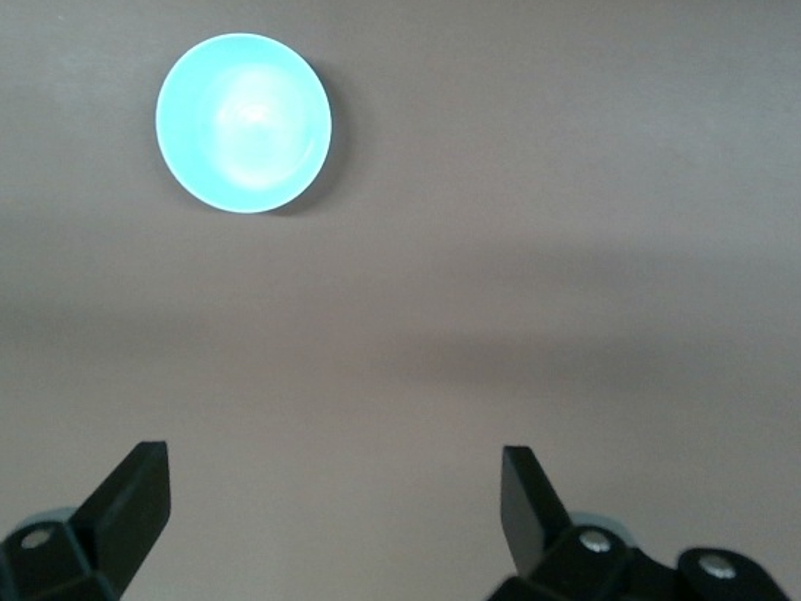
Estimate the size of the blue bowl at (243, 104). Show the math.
Real size ~ 12.3 cm
Opposite edges: (244, 34), (244, 212)
Apparent size = 212 - 34 = 178 px
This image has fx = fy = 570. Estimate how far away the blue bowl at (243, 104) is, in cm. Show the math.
Depth = focal length * real size / apparent size = 570 * 12.3 / 178 = 39.4 cm
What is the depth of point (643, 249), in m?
0.443
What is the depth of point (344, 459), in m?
0.475
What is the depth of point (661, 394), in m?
0.464
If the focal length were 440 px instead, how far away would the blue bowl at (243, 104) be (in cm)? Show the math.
Depth = focal length * real size / apparent size = 440 * 12.3 / 178 = 30.4 cm
